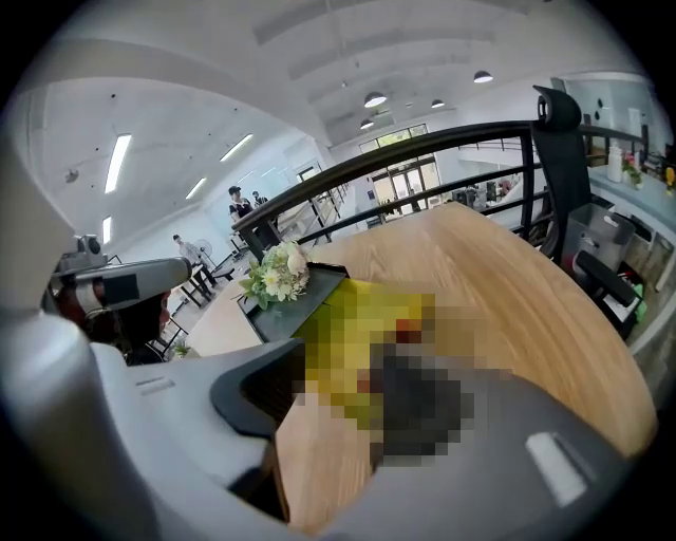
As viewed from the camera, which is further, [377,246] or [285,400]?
[377,246]

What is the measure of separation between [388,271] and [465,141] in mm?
653

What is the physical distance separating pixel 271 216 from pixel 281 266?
517 millimetres

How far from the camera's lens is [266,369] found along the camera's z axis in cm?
6.4

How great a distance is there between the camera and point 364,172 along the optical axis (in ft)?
1.894

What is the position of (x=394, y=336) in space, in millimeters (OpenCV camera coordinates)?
(74, 93, 194)

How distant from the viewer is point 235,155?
12.722ft

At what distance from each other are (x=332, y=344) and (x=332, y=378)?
0.181ft

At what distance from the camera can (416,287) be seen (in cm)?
29.4

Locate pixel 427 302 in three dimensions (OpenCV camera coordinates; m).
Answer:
(0.156, 0.065, 0.255)

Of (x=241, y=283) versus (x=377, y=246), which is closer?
(x=241, y=283)

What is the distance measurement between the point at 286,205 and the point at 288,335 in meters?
0.599

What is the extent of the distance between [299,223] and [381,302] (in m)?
1.779

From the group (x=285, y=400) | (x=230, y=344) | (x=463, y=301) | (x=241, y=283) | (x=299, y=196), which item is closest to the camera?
(x=285, y=400)

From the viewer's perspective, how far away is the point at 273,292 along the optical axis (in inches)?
10.26

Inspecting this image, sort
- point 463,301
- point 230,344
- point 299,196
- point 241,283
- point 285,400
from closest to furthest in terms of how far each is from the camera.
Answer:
point 285,400, point 463,301, point 241,283, point 230,344, point 299,196

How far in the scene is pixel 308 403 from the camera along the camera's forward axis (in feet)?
0.631

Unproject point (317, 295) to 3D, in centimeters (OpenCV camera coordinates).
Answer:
(-3.9, 5.6, 29.6)

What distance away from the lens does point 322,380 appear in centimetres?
21.0

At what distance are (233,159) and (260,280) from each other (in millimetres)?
5882

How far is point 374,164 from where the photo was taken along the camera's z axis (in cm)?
55.3

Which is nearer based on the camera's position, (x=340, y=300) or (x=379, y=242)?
(x=340, y=300)

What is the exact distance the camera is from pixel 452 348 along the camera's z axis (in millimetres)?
177
